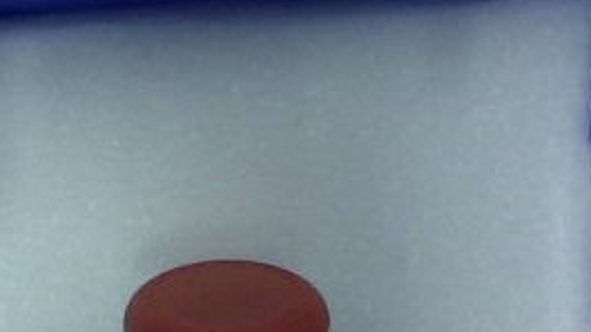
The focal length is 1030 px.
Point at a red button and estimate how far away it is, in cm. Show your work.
Position in the image: (219, 321)
Edge pixels: (126, 324), (328, 324)
Span in pixels = 328 - 126 = 202 px
Actual span ≈ 3.6 cm
Depth = focal length × actual span / span in pixels = 1030 × 3.6 / 202 = 18.4 cm
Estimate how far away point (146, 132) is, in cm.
20.4
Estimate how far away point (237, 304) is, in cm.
18.6
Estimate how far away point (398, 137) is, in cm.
20.4
